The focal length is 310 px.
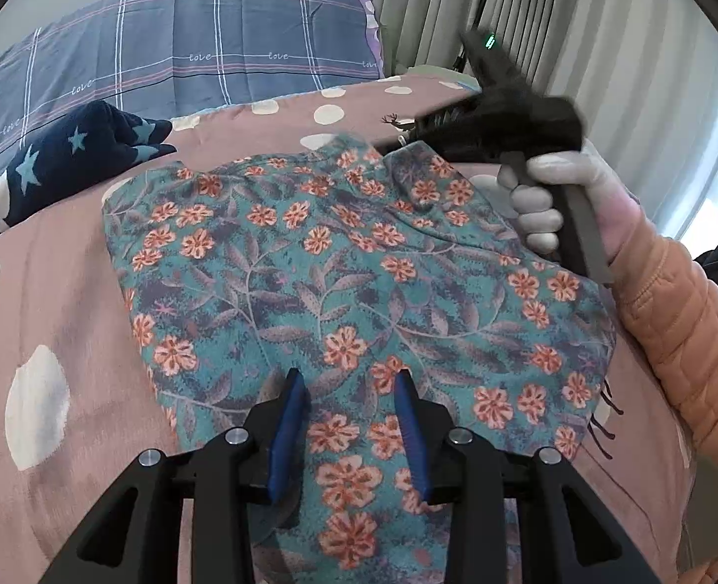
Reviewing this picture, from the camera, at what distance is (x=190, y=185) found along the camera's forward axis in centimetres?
16.4

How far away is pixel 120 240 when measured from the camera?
142 millimetres

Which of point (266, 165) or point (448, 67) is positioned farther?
point (448, 67)

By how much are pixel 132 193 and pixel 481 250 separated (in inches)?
9.00

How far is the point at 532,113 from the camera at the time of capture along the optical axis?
13.5cm

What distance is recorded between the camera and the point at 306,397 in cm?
10.8

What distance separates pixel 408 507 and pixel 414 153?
20.7cm

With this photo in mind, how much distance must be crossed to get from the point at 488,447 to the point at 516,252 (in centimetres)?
13.4

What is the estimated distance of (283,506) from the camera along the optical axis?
0.266ft

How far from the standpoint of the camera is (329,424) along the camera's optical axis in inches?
4.17

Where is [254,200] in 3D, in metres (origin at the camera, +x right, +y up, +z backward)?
(-0.064, 0.056, -0.173)

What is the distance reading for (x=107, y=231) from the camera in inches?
5.67

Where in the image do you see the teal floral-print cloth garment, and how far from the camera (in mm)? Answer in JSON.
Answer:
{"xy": [335, 287], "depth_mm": 143}

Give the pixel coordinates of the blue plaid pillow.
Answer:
(181, 49)

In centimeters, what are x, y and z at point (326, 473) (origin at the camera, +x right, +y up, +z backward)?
(-1.1, -6.3, -9.3)

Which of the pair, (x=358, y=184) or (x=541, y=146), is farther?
(x=358, y=184)

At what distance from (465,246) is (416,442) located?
127 mm

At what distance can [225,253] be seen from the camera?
0.145 metres

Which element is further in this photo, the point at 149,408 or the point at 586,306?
the point at 586,306
